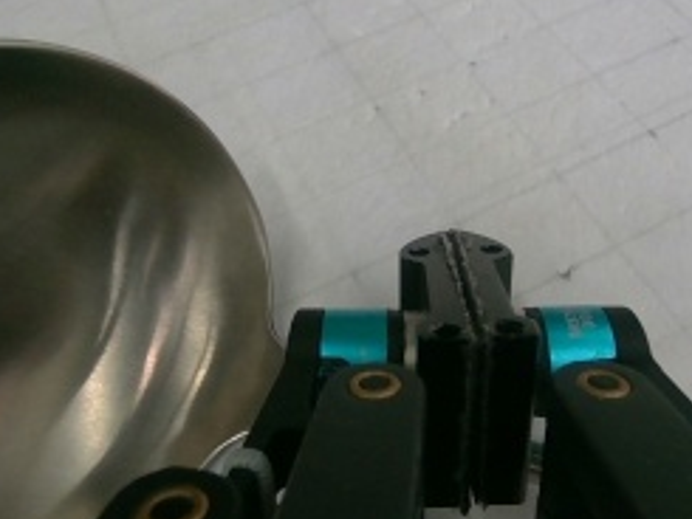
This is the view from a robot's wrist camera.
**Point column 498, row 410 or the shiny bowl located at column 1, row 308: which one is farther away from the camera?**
The shiny bowl located at column 1, row 308 lies farther out.

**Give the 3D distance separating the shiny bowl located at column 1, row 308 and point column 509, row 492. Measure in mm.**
My estimate is 82 millimetres.

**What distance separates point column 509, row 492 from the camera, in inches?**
3.0 inches or so.

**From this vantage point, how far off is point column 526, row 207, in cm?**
It's about 12.1 centimetres away.

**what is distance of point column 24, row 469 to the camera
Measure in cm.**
That's 9.4 centimetres.

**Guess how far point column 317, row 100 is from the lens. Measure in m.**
The depth is 0.142 metres.

